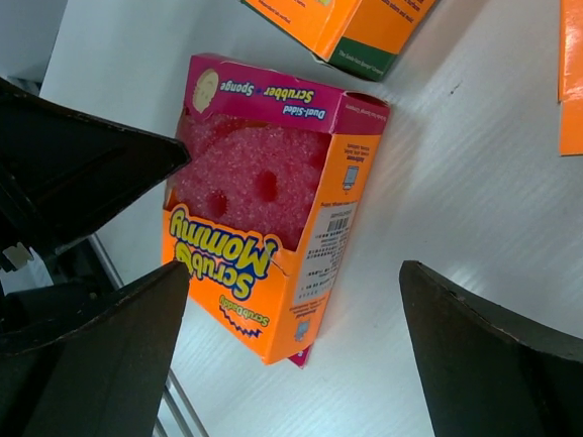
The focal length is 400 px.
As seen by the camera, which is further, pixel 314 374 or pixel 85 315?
pixel 314 374

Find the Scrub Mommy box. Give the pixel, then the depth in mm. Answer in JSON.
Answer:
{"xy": [236, 261], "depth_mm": 192}

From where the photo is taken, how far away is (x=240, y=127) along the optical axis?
0.19 meters

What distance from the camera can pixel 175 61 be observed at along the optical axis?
0.930 feet

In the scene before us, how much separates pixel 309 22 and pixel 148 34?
199 millimetres

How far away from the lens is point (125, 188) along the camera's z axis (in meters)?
0.18

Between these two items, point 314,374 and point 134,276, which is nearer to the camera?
point 314,374

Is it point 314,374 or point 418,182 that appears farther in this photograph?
point 314,374

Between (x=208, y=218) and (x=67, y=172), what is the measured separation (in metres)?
0.07

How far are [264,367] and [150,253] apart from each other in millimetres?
133

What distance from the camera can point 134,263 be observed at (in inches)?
12.98

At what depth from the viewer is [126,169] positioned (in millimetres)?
184

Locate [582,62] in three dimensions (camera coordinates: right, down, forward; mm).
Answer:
(82, -44, 108)

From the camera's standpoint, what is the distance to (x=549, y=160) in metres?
0.15

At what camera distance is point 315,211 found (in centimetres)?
16.7

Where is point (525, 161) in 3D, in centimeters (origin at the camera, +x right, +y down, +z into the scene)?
(9.2, -2.2, 15.2)

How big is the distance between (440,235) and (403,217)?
0.02 meters

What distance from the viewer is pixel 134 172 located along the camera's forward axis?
0.19 metres
